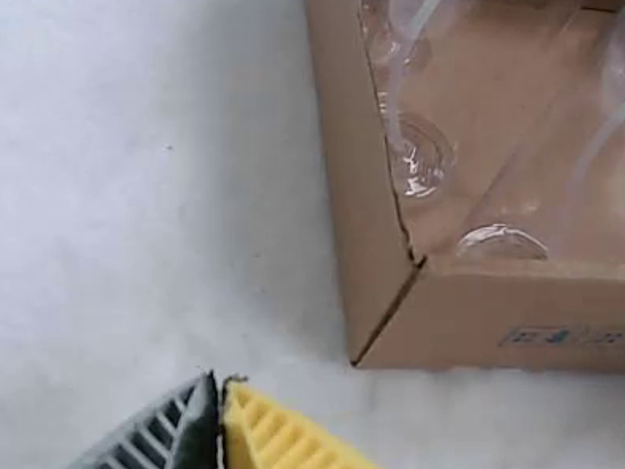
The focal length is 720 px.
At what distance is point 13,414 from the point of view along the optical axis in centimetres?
17.4

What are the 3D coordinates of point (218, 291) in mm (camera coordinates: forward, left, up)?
(206, 27, -17)

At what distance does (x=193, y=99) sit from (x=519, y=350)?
0.136 meters

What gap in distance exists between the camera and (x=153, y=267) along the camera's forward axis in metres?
0.206

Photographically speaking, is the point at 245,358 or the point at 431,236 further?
the point at 431,236

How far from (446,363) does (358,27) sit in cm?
9.8

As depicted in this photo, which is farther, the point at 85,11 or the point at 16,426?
the point at 85,11

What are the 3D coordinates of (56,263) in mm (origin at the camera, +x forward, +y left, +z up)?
(202, 73, -8)

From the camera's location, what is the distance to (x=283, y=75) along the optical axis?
267 mm

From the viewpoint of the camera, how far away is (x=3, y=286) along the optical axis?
194 mm

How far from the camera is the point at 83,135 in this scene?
231 mm

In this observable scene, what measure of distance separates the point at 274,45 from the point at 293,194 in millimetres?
73

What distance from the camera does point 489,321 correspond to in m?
0.181

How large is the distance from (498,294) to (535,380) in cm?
5.6

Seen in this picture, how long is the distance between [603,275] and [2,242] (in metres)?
0.159

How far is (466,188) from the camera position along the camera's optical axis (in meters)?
0.250

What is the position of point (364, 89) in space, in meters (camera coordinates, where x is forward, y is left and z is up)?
(0.196, -0.014, 0.038)

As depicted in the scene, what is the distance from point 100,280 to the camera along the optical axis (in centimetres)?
20.1

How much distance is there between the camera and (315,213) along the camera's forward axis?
23.0 cm

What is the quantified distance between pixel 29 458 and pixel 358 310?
9.2cm

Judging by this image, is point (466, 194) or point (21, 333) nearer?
point (21, 333)
